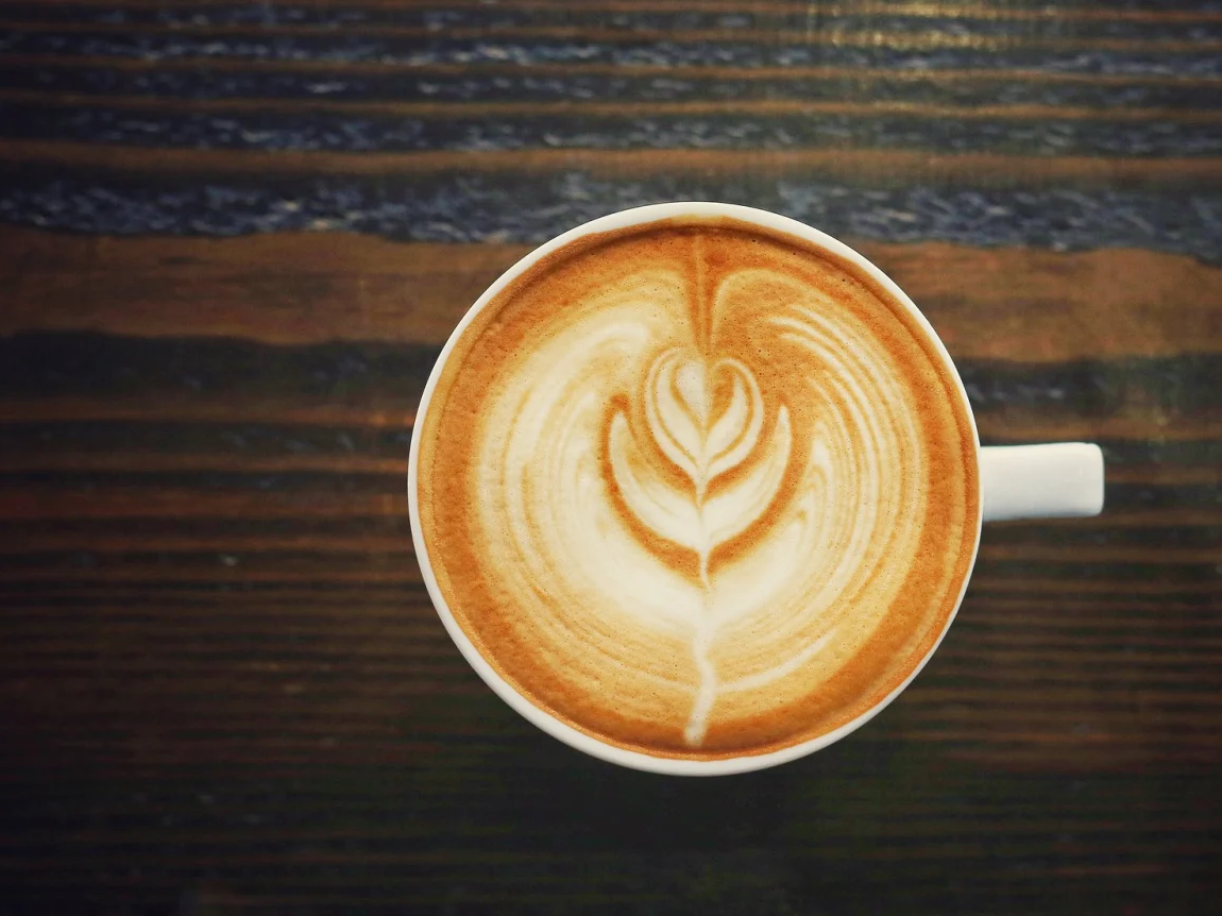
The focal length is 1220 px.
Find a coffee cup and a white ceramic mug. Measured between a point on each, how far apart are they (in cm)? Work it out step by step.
Coffee cup: pixel (706, 490), depth ≈ 21.4 cm
White ceramic mug: pixel (1000, 490), depth ≈ 21.7 cm
Offset in the image plane ≈ 5.2 cm
Depth offset = 21.7 - 21.4 = 0.3 cm
Total distance = √(offset in the image plane² + depth offset²) = √(5.2² + 0.3²) = 5.2 cm
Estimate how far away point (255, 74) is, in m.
0.253
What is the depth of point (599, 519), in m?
0.210
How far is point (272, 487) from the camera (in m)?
0.253
